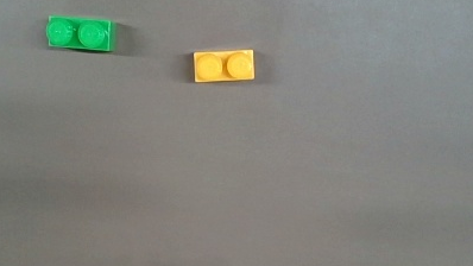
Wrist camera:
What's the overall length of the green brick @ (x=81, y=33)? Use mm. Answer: 70 mm end to end.
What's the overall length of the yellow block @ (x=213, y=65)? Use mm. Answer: 60 mm end to end.
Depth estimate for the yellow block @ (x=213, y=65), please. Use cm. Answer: The depth is 48.0 cm.
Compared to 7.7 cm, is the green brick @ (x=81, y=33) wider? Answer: No
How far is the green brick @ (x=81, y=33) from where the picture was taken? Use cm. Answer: Around 46.8 cm.
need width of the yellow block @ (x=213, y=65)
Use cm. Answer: Close to 3.0 cm.
